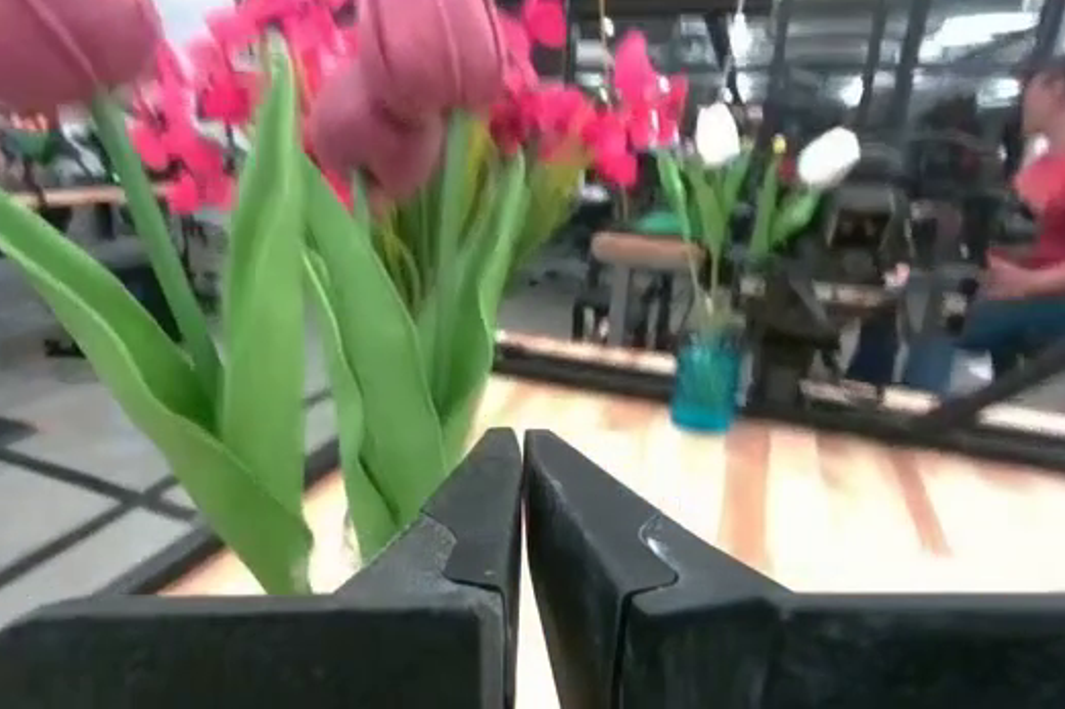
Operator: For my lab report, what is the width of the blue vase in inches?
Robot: ~2.5 in
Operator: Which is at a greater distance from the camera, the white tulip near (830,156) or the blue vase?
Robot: the blue vase
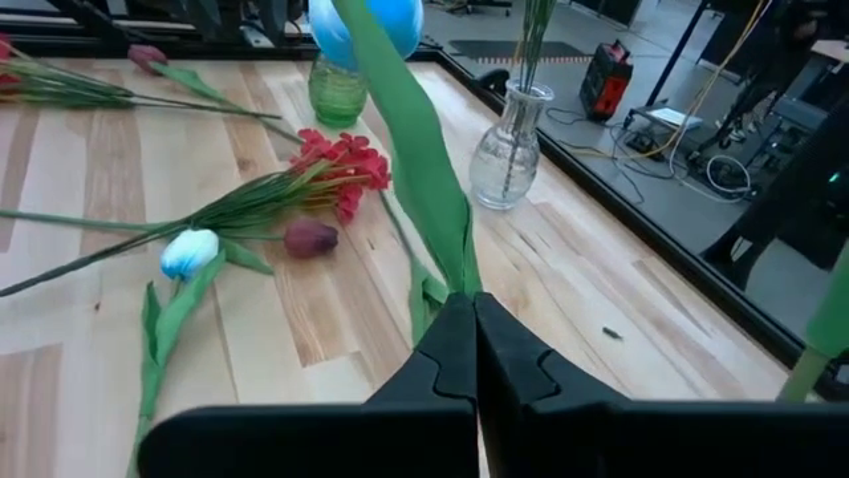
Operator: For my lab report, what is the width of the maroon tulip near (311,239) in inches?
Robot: ~1.8 in
